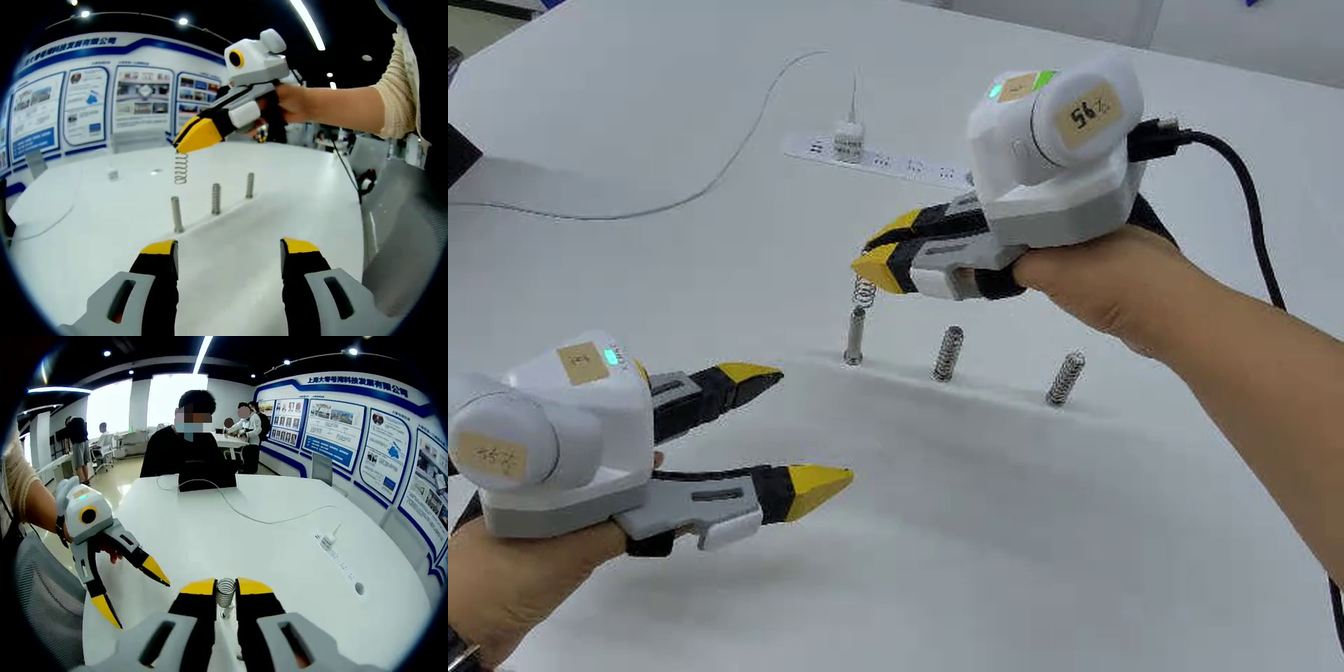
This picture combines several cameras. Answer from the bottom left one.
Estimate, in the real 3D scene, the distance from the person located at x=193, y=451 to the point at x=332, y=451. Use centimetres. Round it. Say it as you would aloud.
Two hundred sixteen centimetres.

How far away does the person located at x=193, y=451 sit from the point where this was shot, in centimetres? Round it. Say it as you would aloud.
Seventy centimetres.

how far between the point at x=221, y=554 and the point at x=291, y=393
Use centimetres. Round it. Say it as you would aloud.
Three hundred forty-six centimetres.

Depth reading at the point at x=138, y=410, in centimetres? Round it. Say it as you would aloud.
Three hundred three centimetres.

